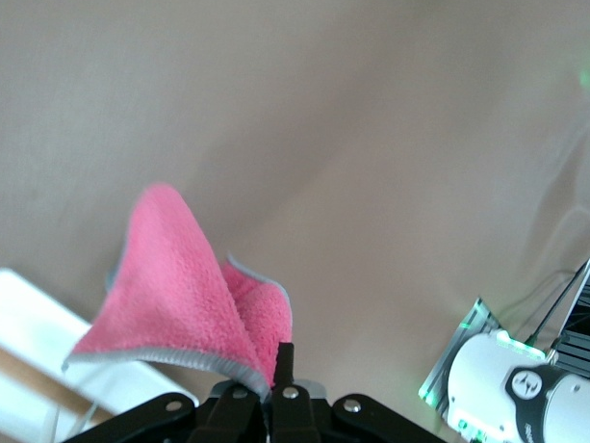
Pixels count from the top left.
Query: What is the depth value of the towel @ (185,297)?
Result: 14.6 cm
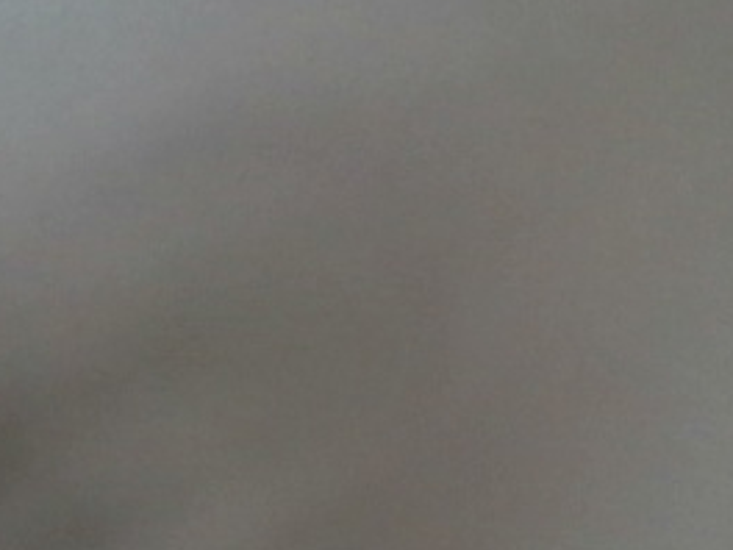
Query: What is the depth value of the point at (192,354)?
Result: 52.4 cm
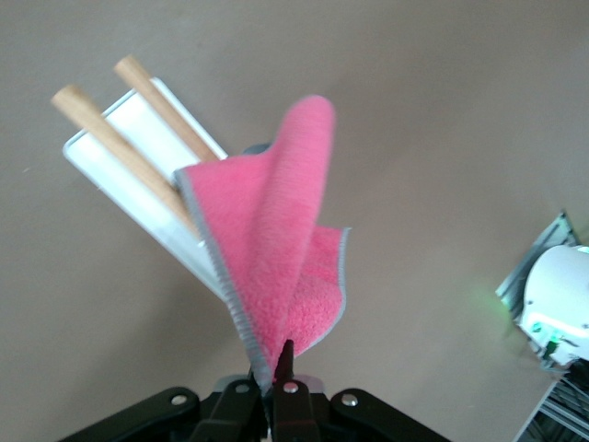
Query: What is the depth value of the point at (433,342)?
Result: 51.5 cm
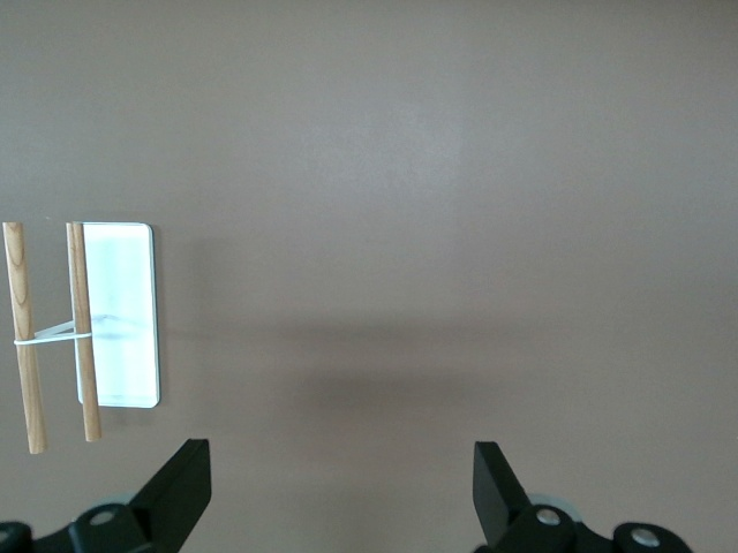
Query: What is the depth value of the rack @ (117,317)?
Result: 57.1 cm
